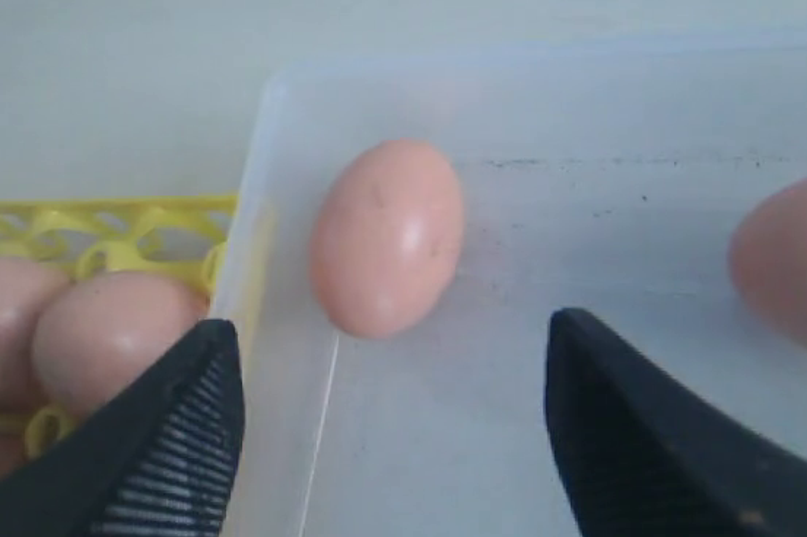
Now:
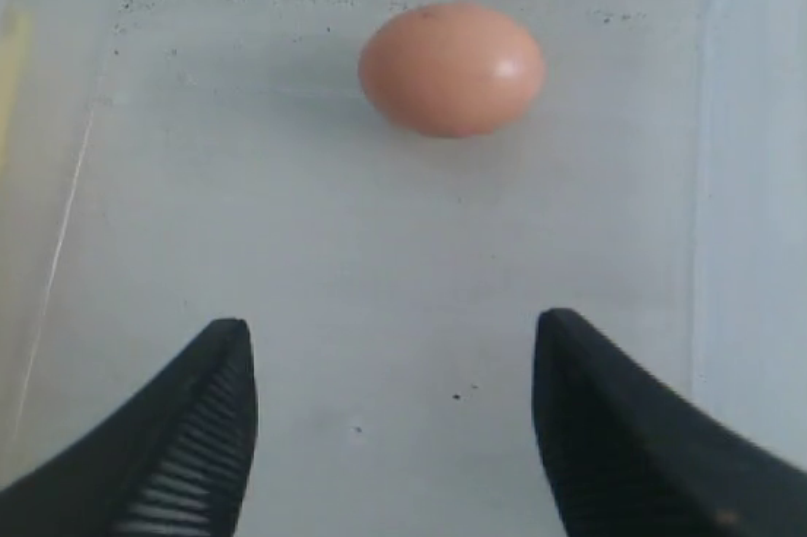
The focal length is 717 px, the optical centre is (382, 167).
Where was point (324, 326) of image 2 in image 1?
out of view
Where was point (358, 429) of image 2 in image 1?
out of view
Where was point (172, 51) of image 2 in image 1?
hidden
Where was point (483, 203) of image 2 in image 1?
out of view
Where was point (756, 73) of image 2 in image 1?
out of view
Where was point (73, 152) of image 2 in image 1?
[326, 365]
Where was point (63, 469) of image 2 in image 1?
on the gripper
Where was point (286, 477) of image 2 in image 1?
out of view
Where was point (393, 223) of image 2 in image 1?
hidden
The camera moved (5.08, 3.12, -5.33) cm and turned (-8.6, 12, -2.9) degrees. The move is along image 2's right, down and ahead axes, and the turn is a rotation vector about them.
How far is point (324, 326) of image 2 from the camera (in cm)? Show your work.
Same point in image 1: out of view, so can't triangulate
Estimated depth ≈ 24.5 cm
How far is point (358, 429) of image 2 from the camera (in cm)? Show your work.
Same point in image 1: out of view, so can't triangulate
Estimated depth ≈ 23.5 cm
